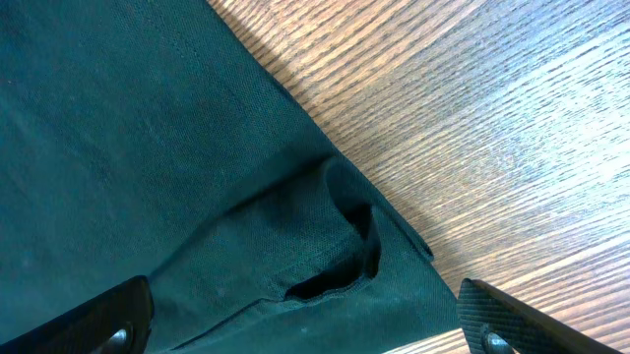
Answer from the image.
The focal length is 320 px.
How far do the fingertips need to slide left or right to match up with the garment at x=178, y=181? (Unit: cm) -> 6.1 left
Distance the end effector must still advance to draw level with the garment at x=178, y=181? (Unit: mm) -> 59
